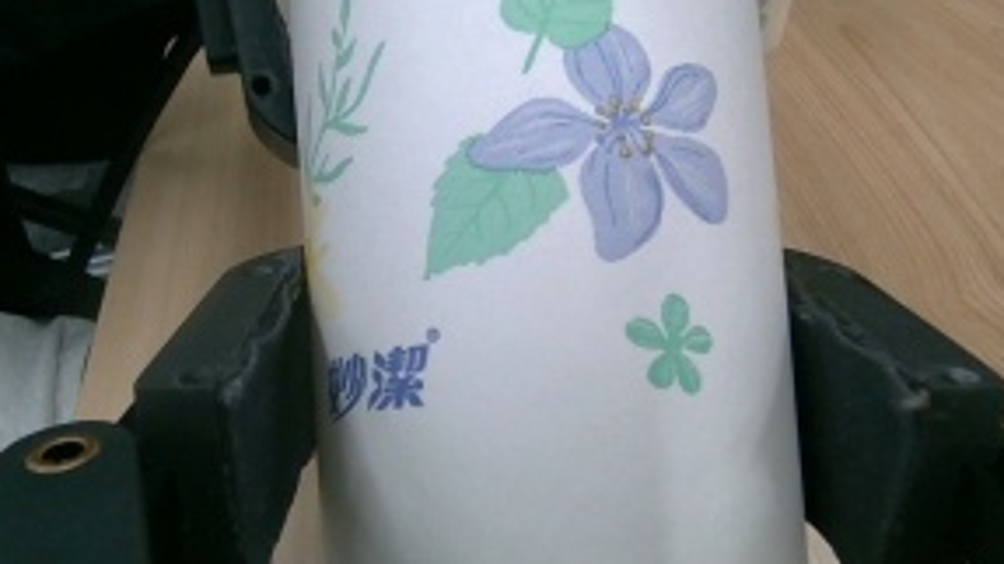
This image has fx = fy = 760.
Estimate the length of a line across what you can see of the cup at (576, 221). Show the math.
Real span: about 5.2 cm
Edges: (306, 239), (774, 209)
Apparent span = sqrt((774 - 306)^2 + (239 - 209)^2) = 469 px
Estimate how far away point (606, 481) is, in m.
0.070
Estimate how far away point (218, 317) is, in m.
0.080
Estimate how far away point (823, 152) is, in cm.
30.4
